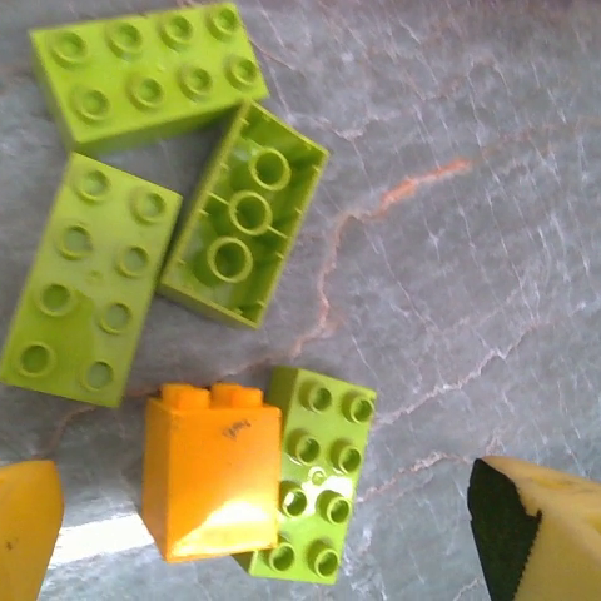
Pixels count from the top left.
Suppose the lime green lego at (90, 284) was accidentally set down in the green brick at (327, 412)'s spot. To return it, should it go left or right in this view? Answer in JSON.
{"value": "left"}
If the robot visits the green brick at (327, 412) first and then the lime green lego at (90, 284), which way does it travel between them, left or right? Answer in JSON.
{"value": "left"}
